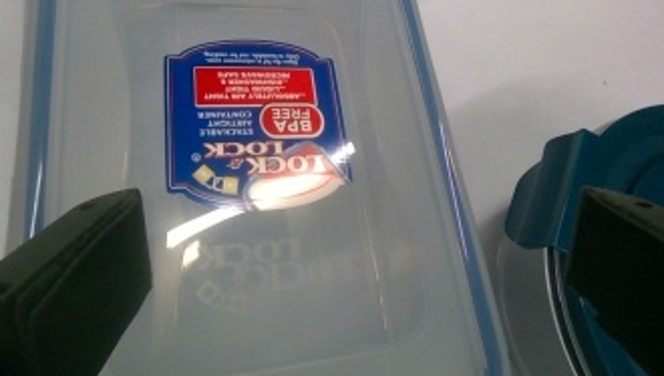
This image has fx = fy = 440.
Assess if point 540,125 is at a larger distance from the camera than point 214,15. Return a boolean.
True

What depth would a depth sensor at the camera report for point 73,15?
I'd say 19.4cm.

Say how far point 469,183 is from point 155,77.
~16.0cm

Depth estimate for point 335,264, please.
Its depth is about 19.3cm.

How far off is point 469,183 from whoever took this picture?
22.2cm, roughly.

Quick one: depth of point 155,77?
Around 19.6cm.

